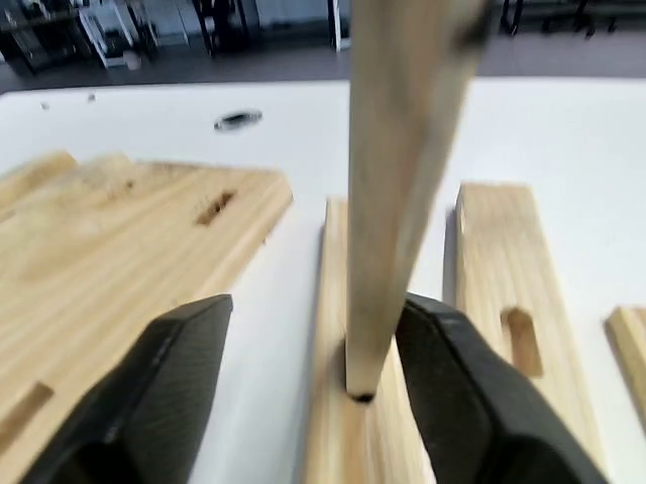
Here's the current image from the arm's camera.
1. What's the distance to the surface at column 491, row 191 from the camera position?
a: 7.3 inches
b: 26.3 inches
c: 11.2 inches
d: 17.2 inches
a
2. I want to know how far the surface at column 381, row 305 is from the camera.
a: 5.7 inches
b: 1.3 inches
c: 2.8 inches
c
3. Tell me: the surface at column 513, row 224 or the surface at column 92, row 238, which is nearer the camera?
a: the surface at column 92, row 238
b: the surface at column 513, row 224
b
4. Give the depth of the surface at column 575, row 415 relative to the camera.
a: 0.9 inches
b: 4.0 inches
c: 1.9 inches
b
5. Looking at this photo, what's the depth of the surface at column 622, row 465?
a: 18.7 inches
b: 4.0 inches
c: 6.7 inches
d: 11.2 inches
b
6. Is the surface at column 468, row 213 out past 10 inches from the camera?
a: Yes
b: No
b
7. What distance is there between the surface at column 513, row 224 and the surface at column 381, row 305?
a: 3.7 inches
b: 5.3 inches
b
